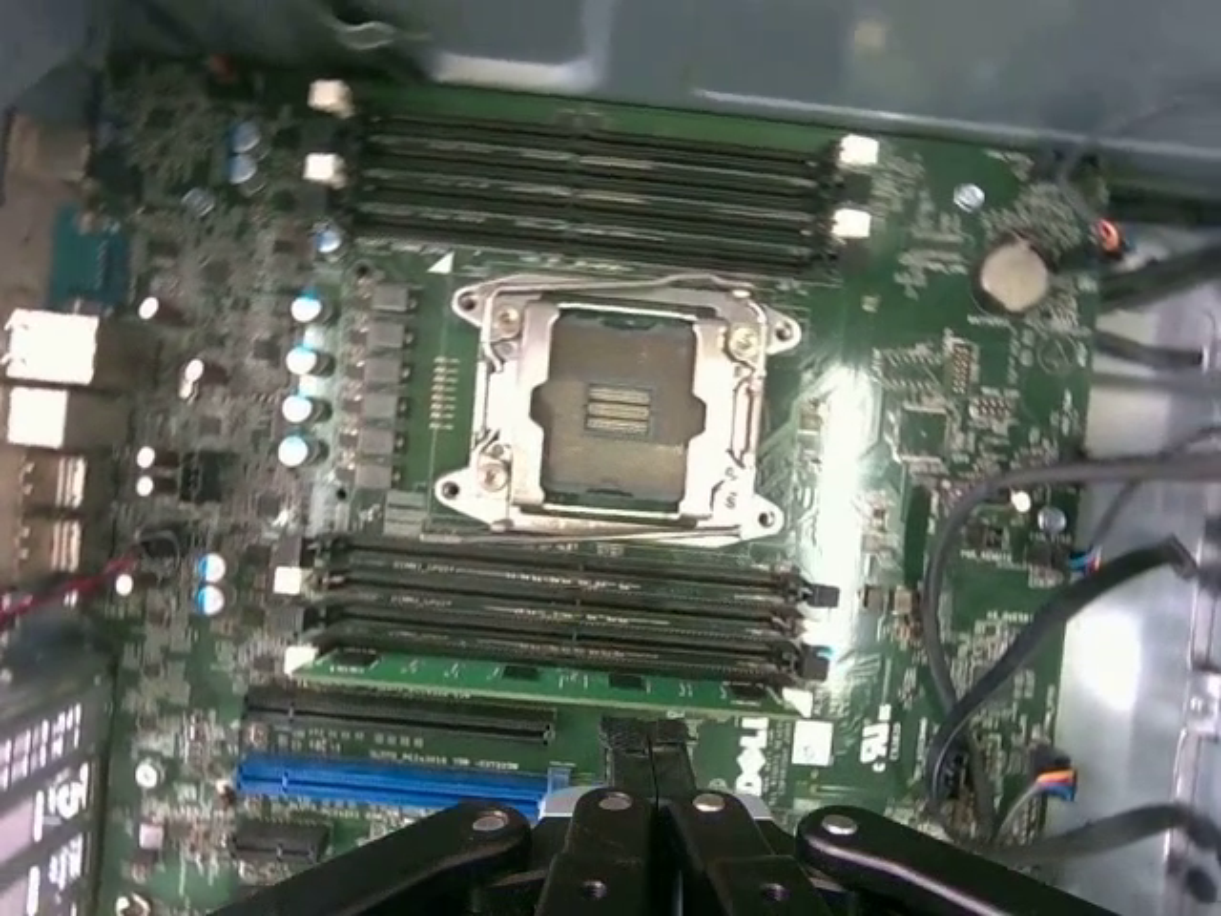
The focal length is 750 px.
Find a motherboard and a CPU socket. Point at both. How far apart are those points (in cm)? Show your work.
Motherboard: pixel (561, 420), depth ≈ 22.1 cm
CPU socket: pixel (617, 418), depth ≈ 22.1 cm
Difference in the image plane ≈ 1.6 cm
Depth difference = 22.1 - 22.1 = 0.0 cm
Distance = √(difference in the image plane² + depth difference²) = √(1.6² + 0.0²) = 1.6 cm
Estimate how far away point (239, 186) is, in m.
0.22
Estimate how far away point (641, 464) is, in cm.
22.2
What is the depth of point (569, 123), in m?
0.22
